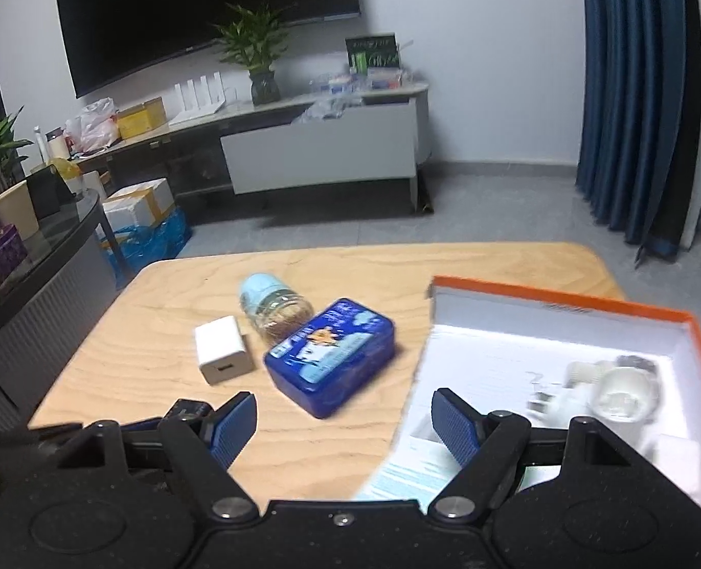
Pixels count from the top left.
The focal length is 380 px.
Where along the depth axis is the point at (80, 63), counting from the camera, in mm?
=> 1219 millimeters
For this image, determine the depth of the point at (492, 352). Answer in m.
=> 0.273 meters
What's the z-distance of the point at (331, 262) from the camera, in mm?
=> 412 millimeters
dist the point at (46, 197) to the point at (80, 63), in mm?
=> 1230 millimeters
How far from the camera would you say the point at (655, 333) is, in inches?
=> 8.9 inches
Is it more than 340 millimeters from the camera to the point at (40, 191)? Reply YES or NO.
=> YES
